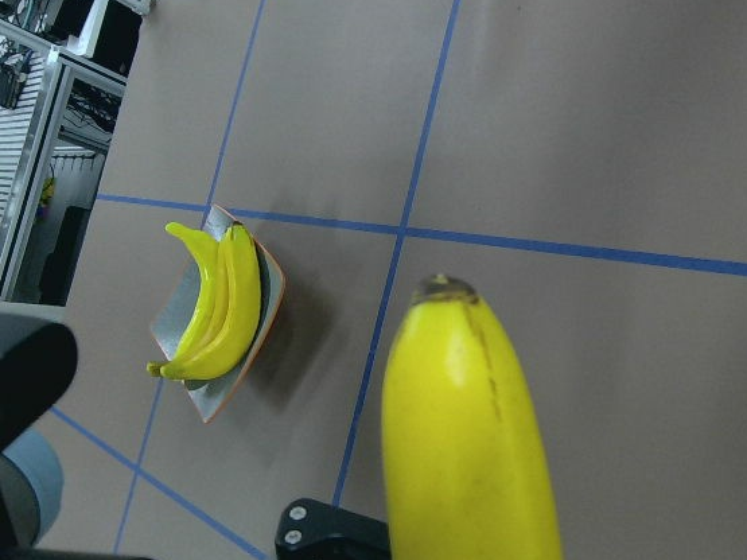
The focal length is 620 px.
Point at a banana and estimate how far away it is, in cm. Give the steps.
Position in the image: (474, 531)
Edge pixels: (382, 454), (540, 437)
Size in pixels = √((540 - 382)² + (454 - 437)²) = 159 px
Real size ≈ 3.6 cm
Distance = focal length · real size / size in pixels = 620 · 3.6 / 159 = 14.0 cm
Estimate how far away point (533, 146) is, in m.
0.60
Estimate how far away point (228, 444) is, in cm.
79.7
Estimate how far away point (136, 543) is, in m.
0.88
